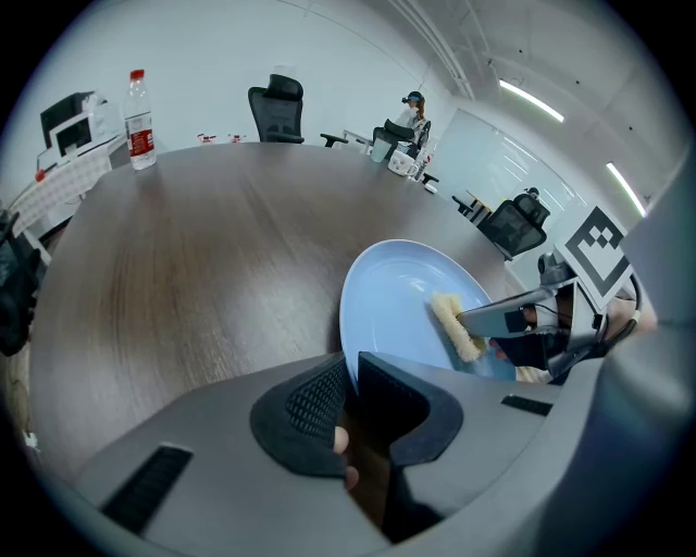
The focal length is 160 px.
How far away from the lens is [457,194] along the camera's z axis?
353.0cm

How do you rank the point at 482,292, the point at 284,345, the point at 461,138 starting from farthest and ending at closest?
1. the point at 461,138
2. the point at 482,292
3. the point at 284,345

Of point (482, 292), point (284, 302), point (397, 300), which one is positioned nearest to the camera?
point (284, 302)

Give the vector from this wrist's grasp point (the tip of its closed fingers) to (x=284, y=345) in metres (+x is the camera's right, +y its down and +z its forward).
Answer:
(-0.060, 0.002, 0.010)

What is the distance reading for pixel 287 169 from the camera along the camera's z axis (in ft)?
1.066

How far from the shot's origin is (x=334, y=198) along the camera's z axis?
298 millimetres

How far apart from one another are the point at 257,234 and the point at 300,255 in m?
0.061

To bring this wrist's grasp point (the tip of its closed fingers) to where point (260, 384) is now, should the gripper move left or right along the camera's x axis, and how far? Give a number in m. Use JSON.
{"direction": "left", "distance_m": 0.051}

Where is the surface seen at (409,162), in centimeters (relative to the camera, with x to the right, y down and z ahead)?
(27.0, -51.8, 64.6)

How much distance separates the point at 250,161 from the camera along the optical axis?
0.992ft

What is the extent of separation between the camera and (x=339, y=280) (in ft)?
0.594

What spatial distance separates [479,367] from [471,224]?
721 mm

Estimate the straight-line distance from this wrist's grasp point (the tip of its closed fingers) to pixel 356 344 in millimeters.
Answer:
22

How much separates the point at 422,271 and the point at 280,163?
1.301 ft

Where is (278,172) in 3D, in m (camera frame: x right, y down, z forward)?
(-0.152, -0.221, 0.302)

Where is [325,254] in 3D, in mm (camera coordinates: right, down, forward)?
(-30, -26, 199)

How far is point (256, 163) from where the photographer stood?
0.301 metres

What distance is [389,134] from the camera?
1.526 metres

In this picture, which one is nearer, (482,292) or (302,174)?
(482,292)

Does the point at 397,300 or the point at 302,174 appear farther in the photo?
the point at 302,174

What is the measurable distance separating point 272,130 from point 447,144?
4452 millimetres

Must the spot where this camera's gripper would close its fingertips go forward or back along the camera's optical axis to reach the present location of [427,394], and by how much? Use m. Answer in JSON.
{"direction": "back", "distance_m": 0.051}

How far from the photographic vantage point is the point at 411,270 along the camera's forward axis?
0.218 metres

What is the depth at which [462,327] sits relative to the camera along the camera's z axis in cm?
16.7

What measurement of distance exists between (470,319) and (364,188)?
14.58 inches

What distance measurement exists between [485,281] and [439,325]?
0.857 feet
